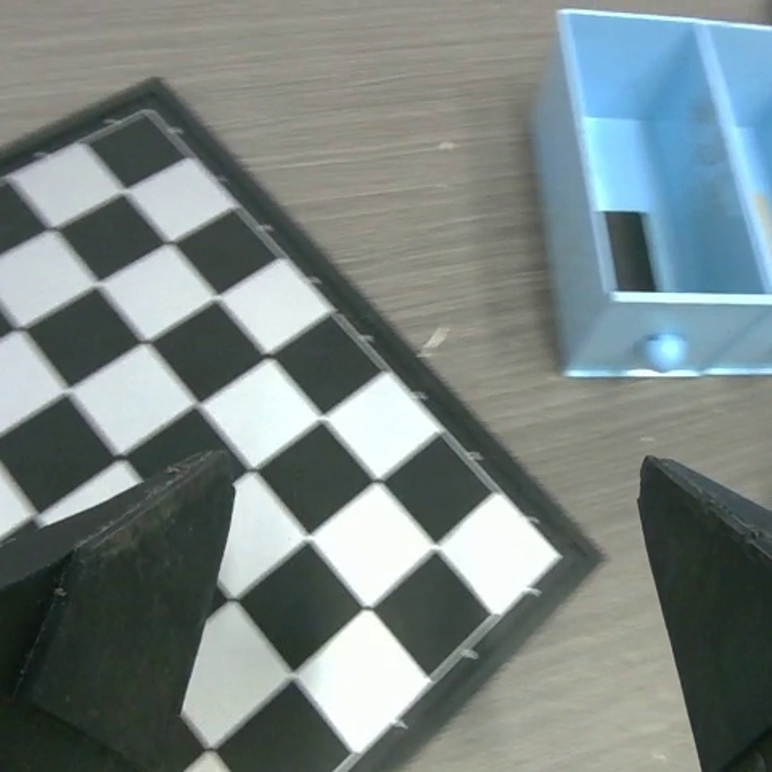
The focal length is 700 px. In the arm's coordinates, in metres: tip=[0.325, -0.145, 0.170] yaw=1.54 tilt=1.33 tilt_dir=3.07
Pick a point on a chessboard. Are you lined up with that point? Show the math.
Chessboard: at (7, 370)
Where the gripper would land if lowered straight down: (384, 587)
Error right in the image ≈ -0.155 m
Error up in the image ≈ 0.080 m
Image right, in the arm's axes = (cos(yaw), sin(yaw)) = (cos(1.54), sin(1.54)) = (0.031, 1.000)
Image up, in the arm's axes = (-sin(yaw), cos(yaw)) = (-1.000, 0.031)
Move = error right × image right + error up × image up = -0.155 × (0.031, 1.000) + 0.080 × (-1.000, 0.031) = (-0.085, -0.153) m
Goal = tip + move = (0.325, -0.145) + (-0.085, -0.153) = (0.240, -0.298) m
Length of the move = √((-0.085)² + (-0.153)²) = 0.175 m
Lined up (within 0.02 m)? 0.175 ≥ 0.02, so no
